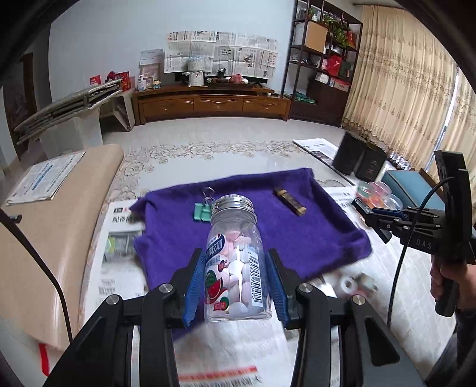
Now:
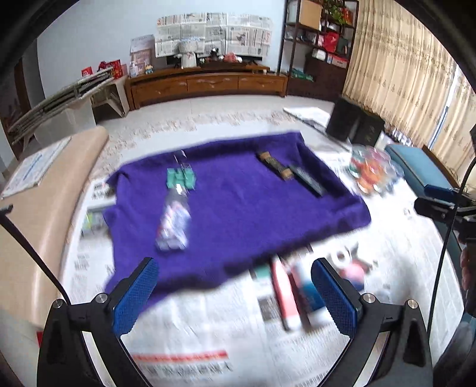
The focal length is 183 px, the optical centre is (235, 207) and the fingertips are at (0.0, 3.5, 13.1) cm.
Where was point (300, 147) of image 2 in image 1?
[312, 184]
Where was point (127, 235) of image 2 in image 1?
[160, 264]
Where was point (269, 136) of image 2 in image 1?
[284, 171]
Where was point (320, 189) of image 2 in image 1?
[329, 225]
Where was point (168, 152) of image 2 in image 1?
[190, 184]
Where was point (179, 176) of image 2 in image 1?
[206, 209]
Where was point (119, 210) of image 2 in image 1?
[150, 240]
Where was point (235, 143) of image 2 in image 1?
[254, 178]
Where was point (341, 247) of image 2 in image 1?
[348, 276]
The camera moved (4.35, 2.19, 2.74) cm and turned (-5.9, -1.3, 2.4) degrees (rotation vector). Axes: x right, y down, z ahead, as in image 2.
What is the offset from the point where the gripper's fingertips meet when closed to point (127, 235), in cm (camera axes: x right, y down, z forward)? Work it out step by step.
Match in image 1: (160, 264)
Lens distortion: too large to triangulate
Depth by eye ≈ 19.0 cm
Right of the camera ≈ -12.9 cm
Down from the camera ≈ 3.4 cm
From the fingertips = (right, down, depth) − fingertips = (-12.9, 3.4, 19.0) − (0.0, 3.5, 13.1) = (-12.9, -0.1, 5.9) cm
Would closing now pinch that exact spot? no
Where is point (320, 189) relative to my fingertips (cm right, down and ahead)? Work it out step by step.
Match in image 1: (329, 225)
Lens distortion: too large to triangulate
Depth by eye ≈ 27.1 cm
Right of the camera ≈ 13.7 cm
Down from the camera ≈ -2.9 cm
From the fingertips = (right, down, depth) − fingertips = (13.7, -2.9, 27.1) − (0.0, 3.5, 13.1) = (13.7, -6.4, 14.0) cm
Would closing now pinch that exact spot? no
